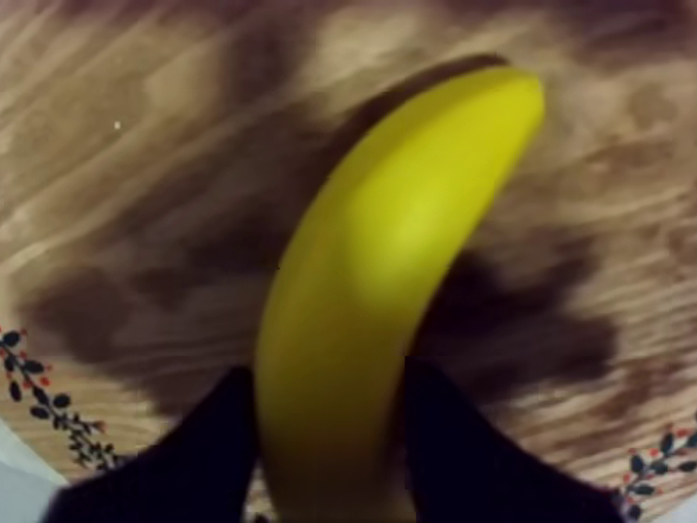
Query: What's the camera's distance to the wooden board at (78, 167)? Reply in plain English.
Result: Somewhere near 4.7 inches.
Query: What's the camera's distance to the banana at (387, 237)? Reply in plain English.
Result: Somewhere near 3.7 inches.
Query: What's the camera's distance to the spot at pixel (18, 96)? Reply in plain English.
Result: Somewhere near 4.5 inches.
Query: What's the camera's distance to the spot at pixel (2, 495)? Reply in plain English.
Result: Somewhere near 7.0 inches.
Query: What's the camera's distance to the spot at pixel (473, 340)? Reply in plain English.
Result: Somewhere near 5.2 inches.
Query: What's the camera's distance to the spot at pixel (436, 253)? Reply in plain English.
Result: Somewhere near 3.8 inches.
